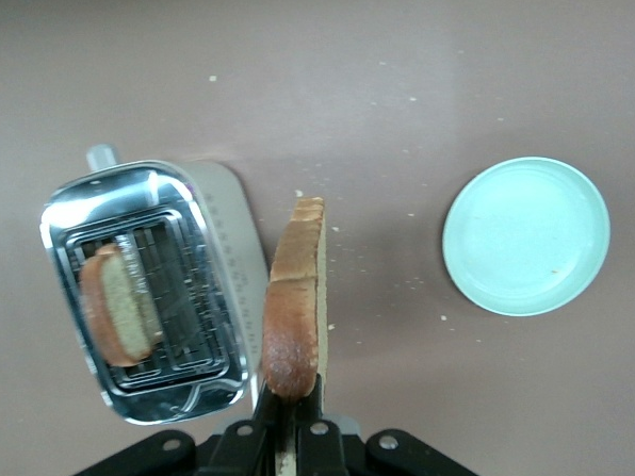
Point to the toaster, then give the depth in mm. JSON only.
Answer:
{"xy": [144, 290], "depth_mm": 377}

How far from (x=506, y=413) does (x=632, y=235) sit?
0.287 meters

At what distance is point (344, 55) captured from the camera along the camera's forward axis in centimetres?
49.8

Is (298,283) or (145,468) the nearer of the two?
(145,468)

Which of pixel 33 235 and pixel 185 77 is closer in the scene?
pixel 185 77

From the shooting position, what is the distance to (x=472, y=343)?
1.819 feet

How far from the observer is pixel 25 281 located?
57.4 centimetres

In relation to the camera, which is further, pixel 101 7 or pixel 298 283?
pixel 101 7

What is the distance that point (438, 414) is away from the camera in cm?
57.6

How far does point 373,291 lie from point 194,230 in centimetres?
27.2

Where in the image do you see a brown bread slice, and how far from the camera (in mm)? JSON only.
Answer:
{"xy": [294, 296], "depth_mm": 151}

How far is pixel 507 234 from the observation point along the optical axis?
0.520 metres

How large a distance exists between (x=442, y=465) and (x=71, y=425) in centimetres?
69.0

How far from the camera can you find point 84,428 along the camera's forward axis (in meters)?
0.613

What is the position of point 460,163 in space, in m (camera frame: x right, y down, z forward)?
(0.179, -0.093, 0.514)

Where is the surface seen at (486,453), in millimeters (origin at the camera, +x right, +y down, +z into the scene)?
(241, 308, 583)

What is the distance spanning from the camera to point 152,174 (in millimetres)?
354

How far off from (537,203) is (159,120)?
0.487 meters

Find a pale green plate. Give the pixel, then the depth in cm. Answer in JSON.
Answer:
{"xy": [526, 236], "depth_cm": 51.9}

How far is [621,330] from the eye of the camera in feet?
1.772
